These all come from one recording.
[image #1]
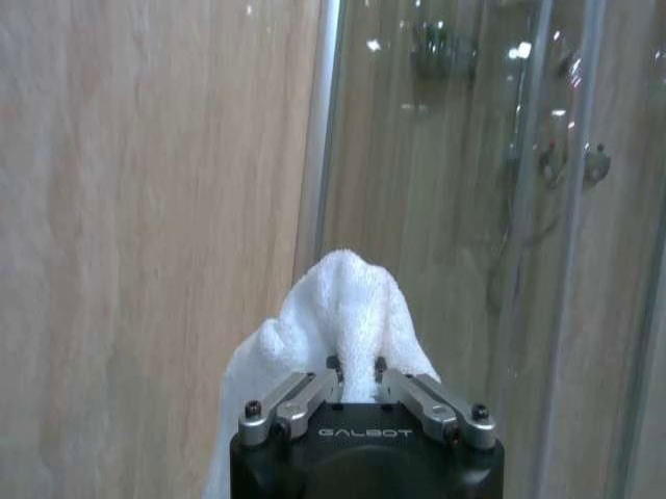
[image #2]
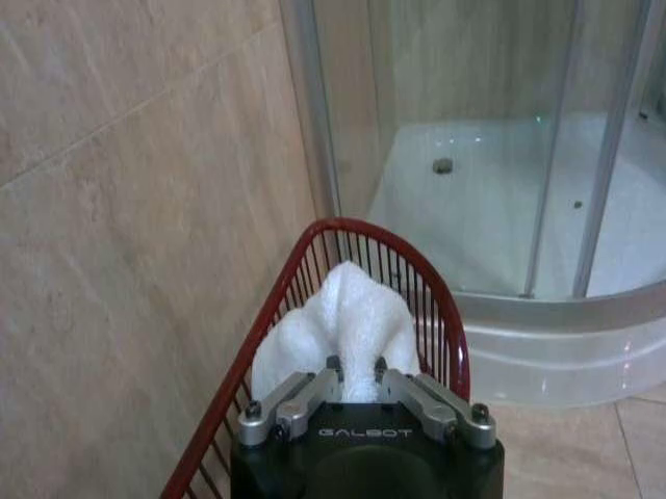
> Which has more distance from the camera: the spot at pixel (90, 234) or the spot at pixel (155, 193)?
The spot at pixel (155, 193)
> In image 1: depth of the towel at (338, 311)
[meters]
Approximately 0.186 metres
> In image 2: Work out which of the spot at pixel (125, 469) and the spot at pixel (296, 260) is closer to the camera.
The spot at pixel (125, 469)
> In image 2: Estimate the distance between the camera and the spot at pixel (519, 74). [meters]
Approximately 0.418 metres
